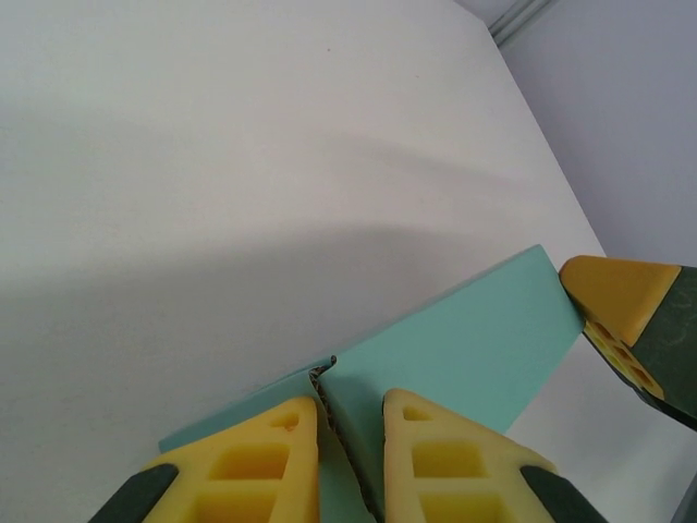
Between the surface at <444, 82> and the surface at <125, 32>, the distance is 0.325 metres.
Between the surface at <125, 32> and the surface at <511, 239>, the one that lies farther from the camera is the surface at <511, 239>.
Between the surface at <444, 82> and the surface at <634, 134>, the lens is nearest to the surface at <444, 82>.
The surface at <178, 153> appears at a camera distance of 0.202 metres.
The distance of the surface at <511, 239> from the surface at <634, 134> is about 0.379 metres.
The vector from the surface at <479, 157> to the surface at <546, 356> has a length of 0.303 metres.
The surface at <479, 157> has a depth from the camera of 0.419 metres.
From the lens, the surface at <546, 356> is about 0.156 metres away.
